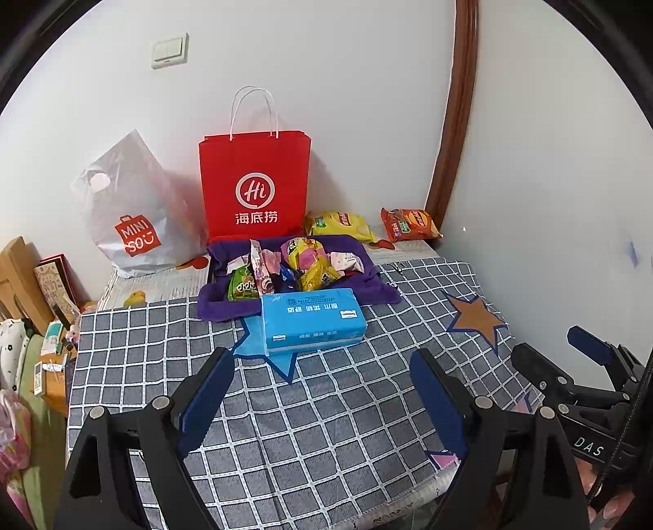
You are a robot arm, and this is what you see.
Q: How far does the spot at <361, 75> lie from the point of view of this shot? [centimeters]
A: 47 centimeters
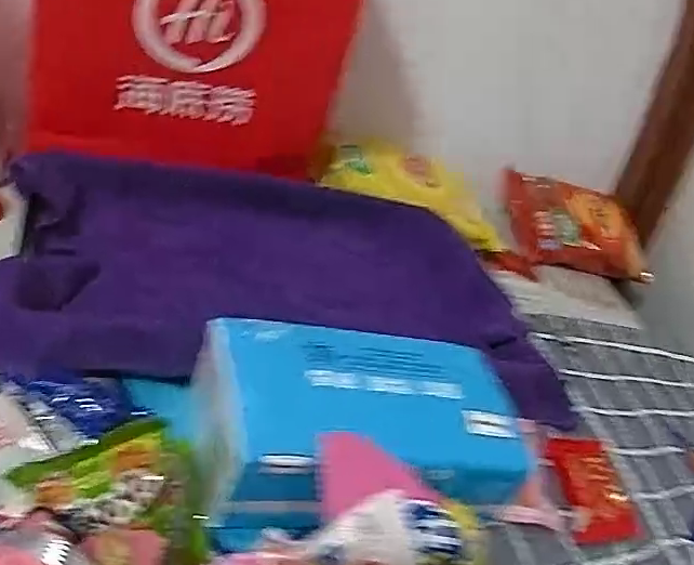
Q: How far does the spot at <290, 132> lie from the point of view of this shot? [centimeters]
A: 51 centimeters
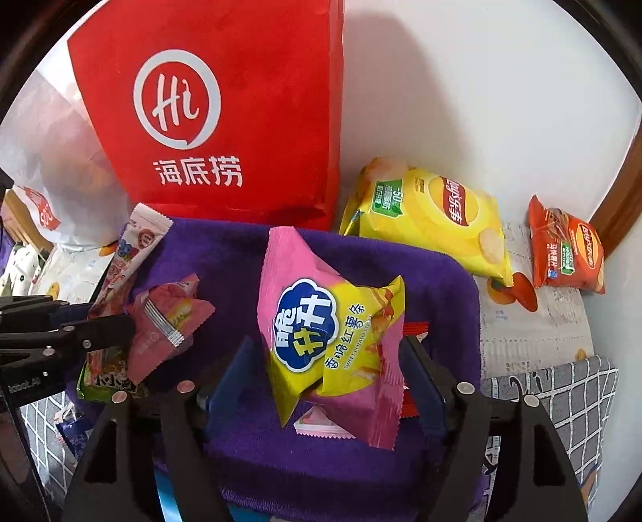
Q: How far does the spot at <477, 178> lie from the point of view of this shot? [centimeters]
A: 25 centimeters
